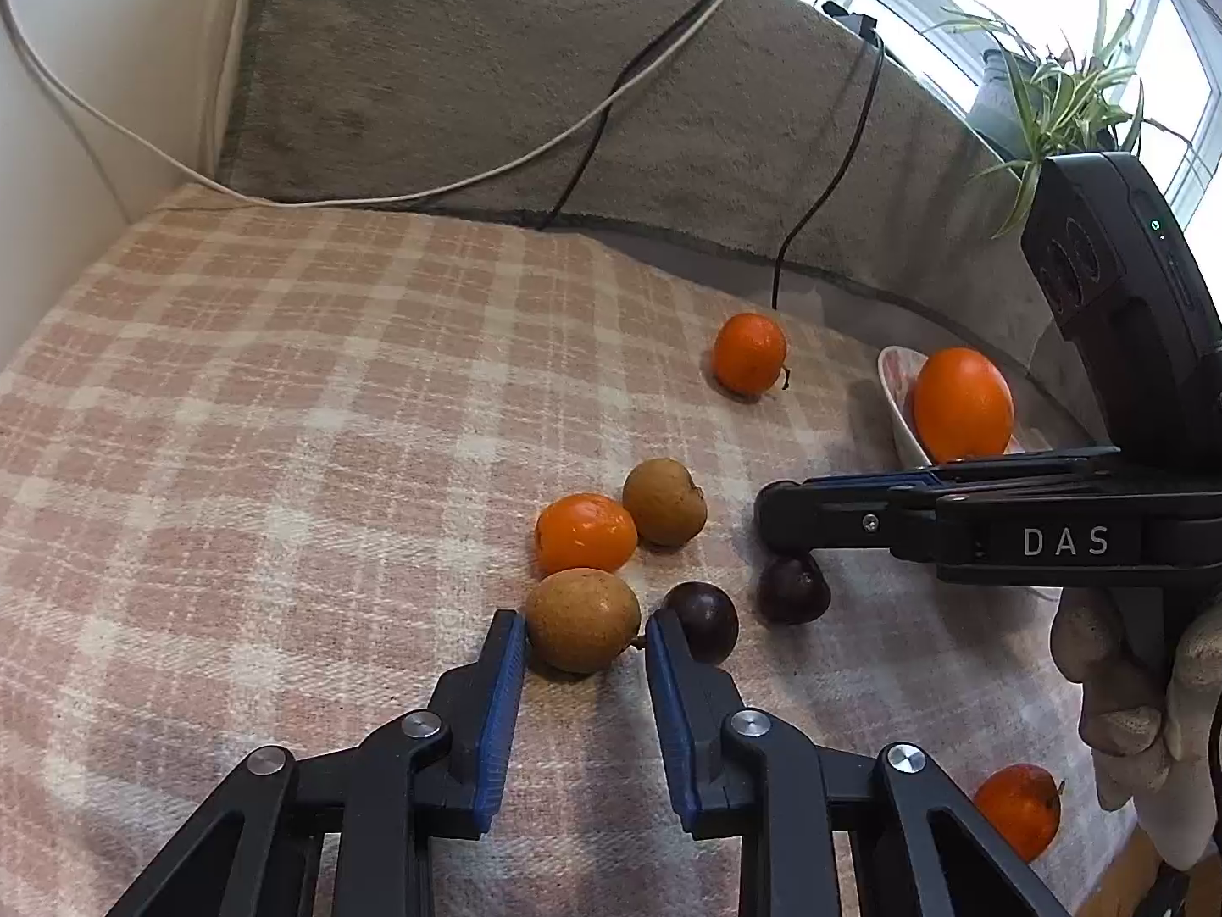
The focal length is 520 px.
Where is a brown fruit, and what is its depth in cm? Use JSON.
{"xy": [584, 614], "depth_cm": 11.4}
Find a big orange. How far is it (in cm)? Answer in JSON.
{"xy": [584, 530], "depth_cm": 13.5}
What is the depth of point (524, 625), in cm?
11.7
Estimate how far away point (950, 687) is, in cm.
16.2
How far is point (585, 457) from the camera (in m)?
0.174
